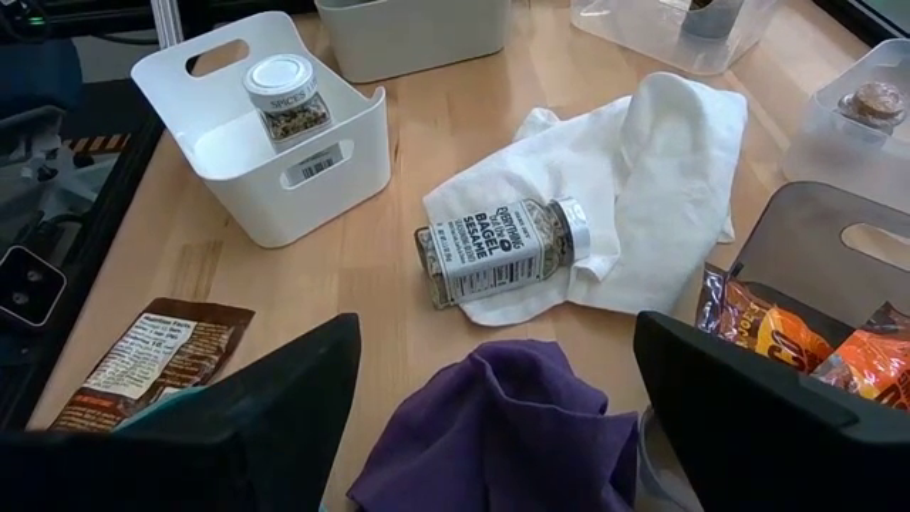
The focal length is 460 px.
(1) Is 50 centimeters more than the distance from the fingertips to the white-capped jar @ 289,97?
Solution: yes
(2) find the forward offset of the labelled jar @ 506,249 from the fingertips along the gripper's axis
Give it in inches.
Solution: About 6.7 inches.
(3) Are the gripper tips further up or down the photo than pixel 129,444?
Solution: In the photo, the gripper tips appear further up.
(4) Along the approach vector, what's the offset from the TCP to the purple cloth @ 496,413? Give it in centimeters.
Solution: It's 6.5 centimeters.
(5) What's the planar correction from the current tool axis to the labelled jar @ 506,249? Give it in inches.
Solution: Shift 0.9 inches right and 1.6 inches down.
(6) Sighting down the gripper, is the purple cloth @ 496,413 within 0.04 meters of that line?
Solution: no
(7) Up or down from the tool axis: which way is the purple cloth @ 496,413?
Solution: The gripper should go down.
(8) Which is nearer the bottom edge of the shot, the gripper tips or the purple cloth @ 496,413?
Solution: The purple cloth @ 496,413 is closer to the bottom edge than the gripper tips.
